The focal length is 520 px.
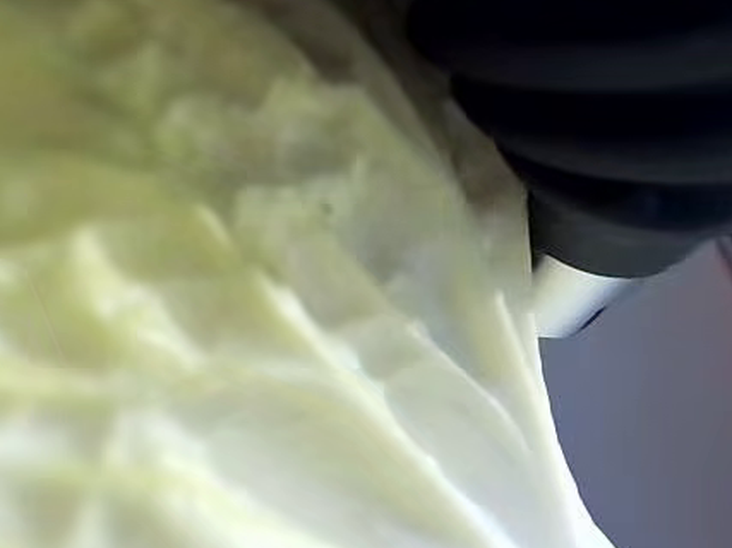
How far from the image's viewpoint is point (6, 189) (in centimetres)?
6.9

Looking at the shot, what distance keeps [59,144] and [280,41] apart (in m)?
0.035

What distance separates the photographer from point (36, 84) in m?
0.073

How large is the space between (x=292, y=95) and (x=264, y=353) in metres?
0.038

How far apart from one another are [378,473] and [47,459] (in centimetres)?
4.1

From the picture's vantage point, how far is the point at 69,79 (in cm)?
7.4

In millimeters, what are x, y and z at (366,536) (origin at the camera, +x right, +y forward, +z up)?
(0, 65, -32)

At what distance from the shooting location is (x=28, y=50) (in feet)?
0.241

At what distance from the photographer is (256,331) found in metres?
0.069

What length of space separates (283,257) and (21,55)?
0.049m

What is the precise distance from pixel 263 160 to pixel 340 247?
0.017m

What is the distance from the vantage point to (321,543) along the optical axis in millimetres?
64

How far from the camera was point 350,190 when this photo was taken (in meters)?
0.074

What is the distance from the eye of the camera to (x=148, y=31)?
0.075 meters

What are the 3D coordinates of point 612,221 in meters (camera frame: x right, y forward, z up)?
(0.033, 0.068, 0.007)

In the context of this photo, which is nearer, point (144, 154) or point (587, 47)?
point (587, 47)

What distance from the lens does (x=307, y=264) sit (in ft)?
0.235

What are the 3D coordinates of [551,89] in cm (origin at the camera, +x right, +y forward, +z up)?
(2.1, 5.8, 2.2)
